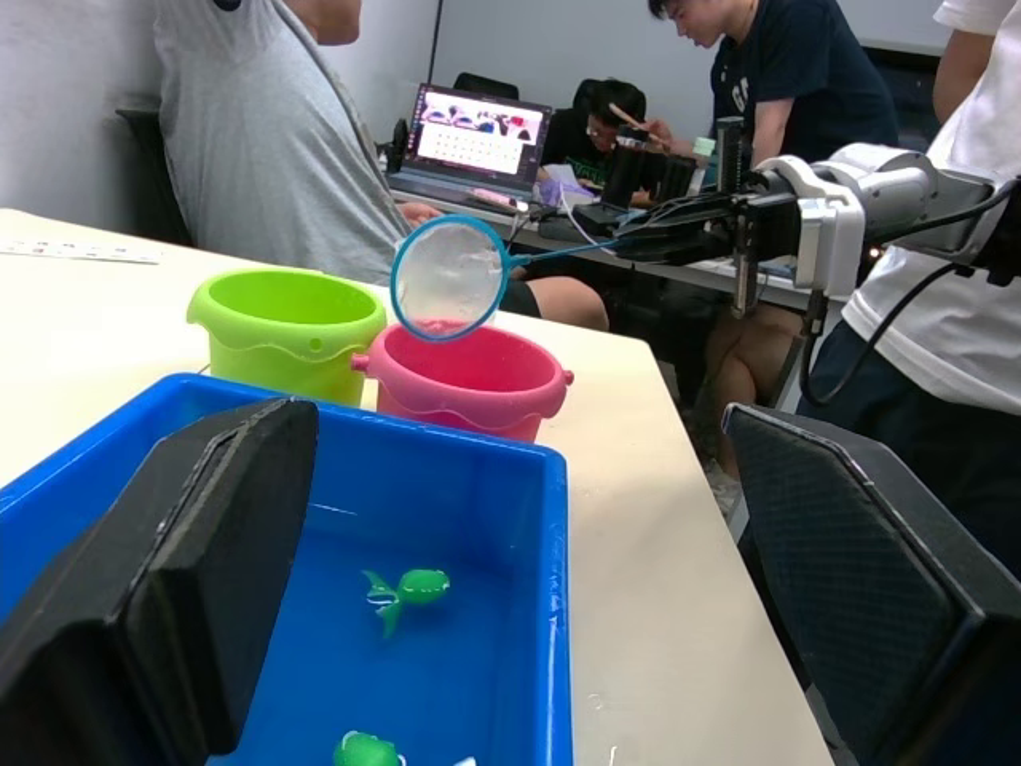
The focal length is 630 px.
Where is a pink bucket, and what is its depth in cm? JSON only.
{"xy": [504, 374], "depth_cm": 39.8}
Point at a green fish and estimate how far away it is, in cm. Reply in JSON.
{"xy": [420, 586], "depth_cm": 28.3}
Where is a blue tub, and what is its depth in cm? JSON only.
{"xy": [469, 679], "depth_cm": 25.2}
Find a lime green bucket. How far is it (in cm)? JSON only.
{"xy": [284, 327], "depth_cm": 35.2}
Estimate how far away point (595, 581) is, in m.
0.348
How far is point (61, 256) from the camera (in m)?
0.641
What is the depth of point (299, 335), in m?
0.353
